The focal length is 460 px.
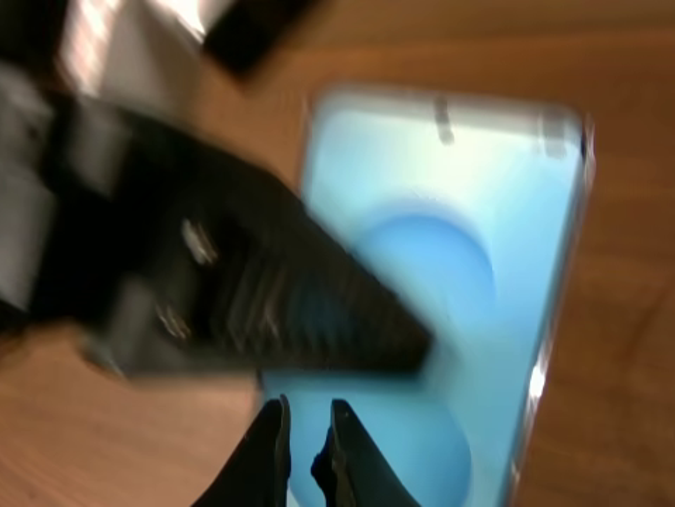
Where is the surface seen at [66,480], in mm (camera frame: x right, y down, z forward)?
(-244, 205, 393)

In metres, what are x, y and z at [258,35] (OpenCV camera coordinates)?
(-0.024, -0.064, 0.133)

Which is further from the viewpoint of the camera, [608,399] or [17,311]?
[608,399]

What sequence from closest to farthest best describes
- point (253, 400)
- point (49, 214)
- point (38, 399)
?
1. point (49, 214)
2. point (253, 400)
3. point (38, 399)

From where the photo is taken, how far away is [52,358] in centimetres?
45.6

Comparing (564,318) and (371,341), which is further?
(564,318)

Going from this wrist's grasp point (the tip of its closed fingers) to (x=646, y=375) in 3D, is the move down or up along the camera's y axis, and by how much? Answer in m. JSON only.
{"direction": "down", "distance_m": 0.046}

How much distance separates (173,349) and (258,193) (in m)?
0.043

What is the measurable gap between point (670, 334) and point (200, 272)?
33.6cm

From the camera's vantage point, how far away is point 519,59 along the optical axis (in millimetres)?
453

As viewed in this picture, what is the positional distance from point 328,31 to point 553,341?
1.357 ft

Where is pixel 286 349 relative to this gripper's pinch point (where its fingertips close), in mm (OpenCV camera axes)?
(-6, -11, 15)

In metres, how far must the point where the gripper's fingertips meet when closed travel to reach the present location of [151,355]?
0.042

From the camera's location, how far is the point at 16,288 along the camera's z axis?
0.311 ft

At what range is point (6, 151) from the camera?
0.090 metres

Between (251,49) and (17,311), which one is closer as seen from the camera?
(17,311)

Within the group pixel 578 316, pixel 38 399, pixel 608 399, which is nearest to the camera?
pixel 608 399

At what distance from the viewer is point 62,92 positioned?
0.093 metres

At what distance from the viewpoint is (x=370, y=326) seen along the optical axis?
4.36 inches

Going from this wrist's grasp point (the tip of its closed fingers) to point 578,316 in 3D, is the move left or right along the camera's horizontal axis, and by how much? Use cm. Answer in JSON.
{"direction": "right", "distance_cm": 17.9}

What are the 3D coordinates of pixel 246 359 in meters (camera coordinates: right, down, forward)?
(-0.022, 0.026, 0.109)

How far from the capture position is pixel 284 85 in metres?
0.533

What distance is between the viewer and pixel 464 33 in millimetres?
484

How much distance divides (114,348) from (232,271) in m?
0.035

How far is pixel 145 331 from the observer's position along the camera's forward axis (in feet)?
0.353

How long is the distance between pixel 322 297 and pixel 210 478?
12.52 inches

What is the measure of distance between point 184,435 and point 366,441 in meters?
0.359
